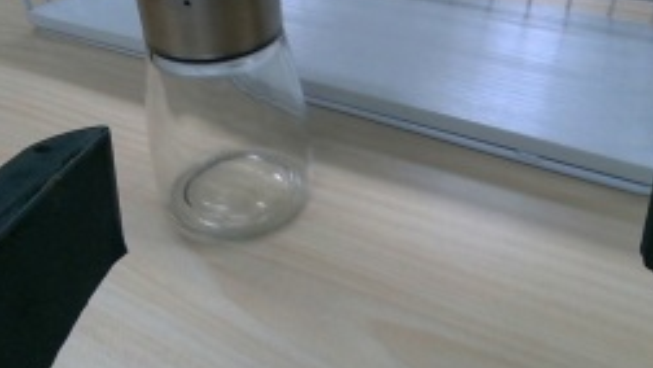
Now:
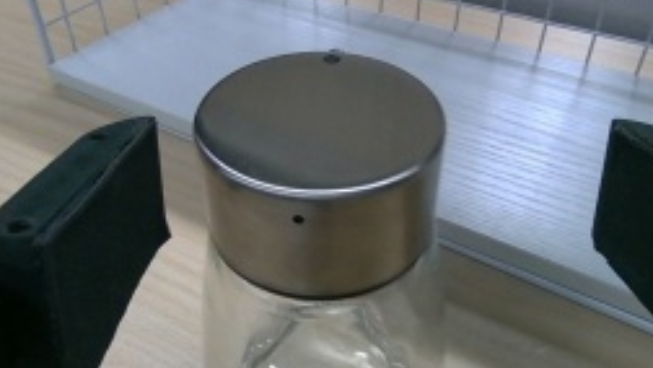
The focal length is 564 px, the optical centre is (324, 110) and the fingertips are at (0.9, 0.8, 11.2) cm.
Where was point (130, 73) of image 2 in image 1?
[97, 14]
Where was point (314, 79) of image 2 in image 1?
out of view
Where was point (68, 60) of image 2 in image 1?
[44, 7]
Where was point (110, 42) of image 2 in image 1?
out of view
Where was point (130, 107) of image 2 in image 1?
[98, 37]
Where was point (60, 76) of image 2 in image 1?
[38, 18]
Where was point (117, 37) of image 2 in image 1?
out of view
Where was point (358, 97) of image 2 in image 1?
out of view
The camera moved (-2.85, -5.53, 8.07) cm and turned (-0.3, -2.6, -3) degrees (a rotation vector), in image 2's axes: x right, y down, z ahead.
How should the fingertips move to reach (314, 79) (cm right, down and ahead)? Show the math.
Same point in image 1: out of view, so can't triangulate
Depth by eye ≈ 12.5 cm
Right of the camera = (x − centre x) × depth ÷ focal length = (314 − 324) × 12.5 ÷ 564 = -0.2 cm
Down from the camera = (y − centre y) × depth ÷ focal length = (79 − 110) × 12.5 ÷ 564 = -0.7 cm
Offset = (right, down, depth) − fingertips = (-0.2, -0.7, 12.5) − (0.9, 0.8, 11.2) = (-1.1, -1.5, 1.3) cm
Is that point where the fingertips would close? no
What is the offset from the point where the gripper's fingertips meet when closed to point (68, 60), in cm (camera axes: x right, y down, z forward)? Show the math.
Same point in image 1: (44, 7)
Lens distortion: small
Corrected for the turn = (44, 7) rotated by (0.3, 2.6, 3) degrees = (81, -7)
Disparity in y = -7 − 60 = -67 px
Pixels from centre = -7 − 110 = -117 px
Depth = (focal length × move down − pixels from centre × move ahead) ÷ disparity = (564 × (-5.53) − (-117) × 8.07) ÷ (-67) = (-3118.92 − (-944.19)) ÷ (-67) = -2174.73 ÷ (-67) = 32.5 cm
Right of the camera = (x − centre x) × depth ÷ focal length = (68 − 324) × 32.5 ÷ 564 = -14.8 cm
Down from the camera = (y − centre y) × depth ÷ focal length = (60 − 110) × 32.5 ÷ 564 = -2.9 cm
Offset = (right, down, depth) − fingertips = (-14.8, -2.9, 32.5) − (0.9, 0.8, 11.2) = (-15.7, -3.7, 21.3) cm
Is that point where the fingertips would close? no
